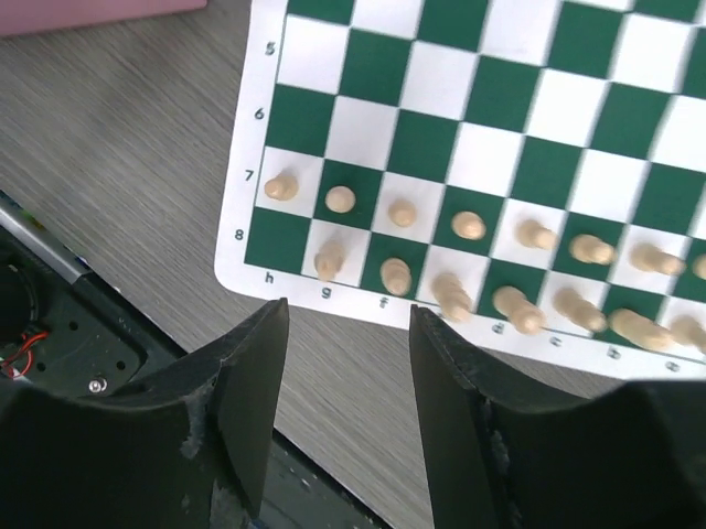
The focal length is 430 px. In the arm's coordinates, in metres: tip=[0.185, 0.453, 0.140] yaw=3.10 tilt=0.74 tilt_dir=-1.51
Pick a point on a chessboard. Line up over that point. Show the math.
Chessboard: pixel (489, 162)
Going straight down, the gripper lands at: (367, 265)
Error right in the image ≈ 0.069 m
Error up in the image ≈ 0.063 m
Image right, in the arm's axes = (cos(yaw), sin(yaw)) = (cos(3.10), sin(3.10)) = (-0.999, 0.042)
Image up, in the arm's axes = (-sin(yaw), cos(yaw)) = (-0.042, -0.999)
Move = error right × image right + error up × image up = 0.069 × (-0.999, 0.042) + 0.063 × (-0.042, -0.999) = (-0.072, -0.060) m
Target = tip + move = (0.185, 0.453) + (-0.072, -0.060) = (0.113, 0.393) m
Length of the move = √((-0.072)² + (-0.060)²) = 0.094 m
Lined up already (within 0.02 m)? 0.094 ≥ 0.02, so no
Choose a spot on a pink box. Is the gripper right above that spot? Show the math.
Pink box: pixel (18, 22)
Going straight down, the gripper lands at: (367, 265)
Error right in the image ≈ -0.208 m
Error up in the image ≈ 0.142 m
Image right, in the arm's axes = (cos(yaw), sin(yaw)) = (cos(3.10), sin(3.10)) = (-0.999, 0.042)
Image up, in the arm's axes = (-sin(yaw), cos(yaw)) = (-0.042, -0.999)
Move = error right × image right + error up × image up = -0.208 × (-0.999, 0.042) + 0.142 × (-0.042, -0.999) = (0.202, -0.151) m
Target = tip + move = (0.185, 0.453) + (0.202, -0.151) = (0.387, 0.302) m
Length of the move = √(0.202² + (-0.151)²) = 0.252 m
Lined up (within 0.02 m)? 0.252 ≥ 0.02, so no
